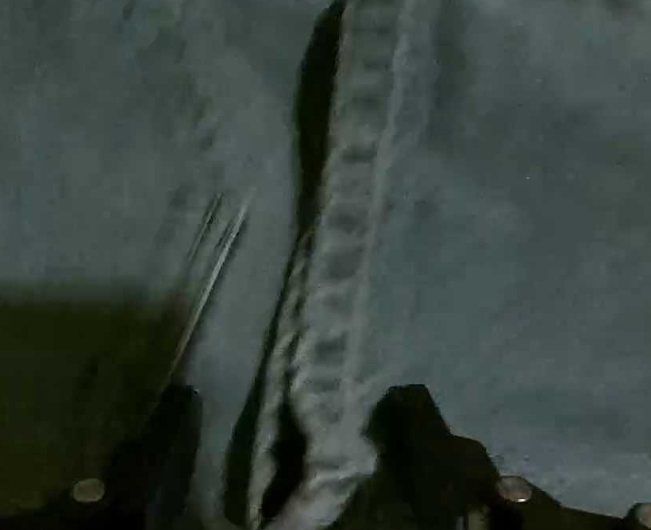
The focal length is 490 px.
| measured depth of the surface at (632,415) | 127 mm. |
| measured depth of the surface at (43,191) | 103 mm. |
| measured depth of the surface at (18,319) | 101 mm. |
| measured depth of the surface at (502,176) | 120 mm. |
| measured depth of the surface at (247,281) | 110 mm. |
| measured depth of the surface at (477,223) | 119 mm. |
